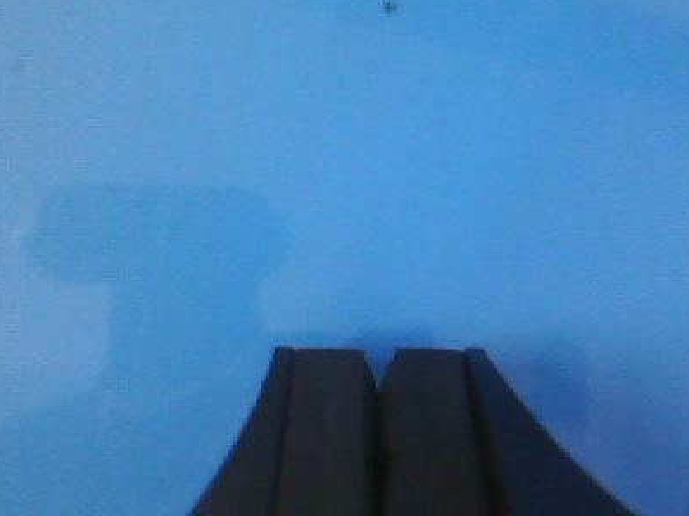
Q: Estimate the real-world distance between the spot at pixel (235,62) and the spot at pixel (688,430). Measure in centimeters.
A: I get 9.0 centimeters.
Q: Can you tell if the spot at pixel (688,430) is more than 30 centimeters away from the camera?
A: no
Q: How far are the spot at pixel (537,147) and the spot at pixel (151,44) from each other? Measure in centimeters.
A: Looks like 6.0 centimeters.
